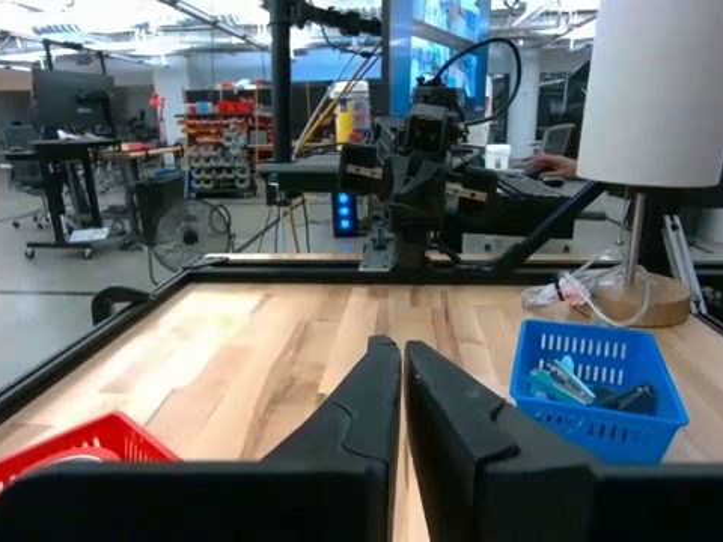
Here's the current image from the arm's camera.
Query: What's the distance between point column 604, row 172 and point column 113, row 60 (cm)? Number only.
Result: 474.6
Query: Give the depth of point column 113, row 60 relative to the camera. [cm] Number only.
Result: 425.2
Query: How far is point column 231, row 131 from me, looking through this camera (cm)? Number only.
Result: 413.6
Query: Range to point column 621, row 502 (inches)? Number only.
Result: 1.4
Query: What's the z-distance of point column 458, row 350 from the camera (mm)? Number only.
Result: 556
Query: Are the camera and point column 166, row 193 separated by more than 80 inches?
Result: yes
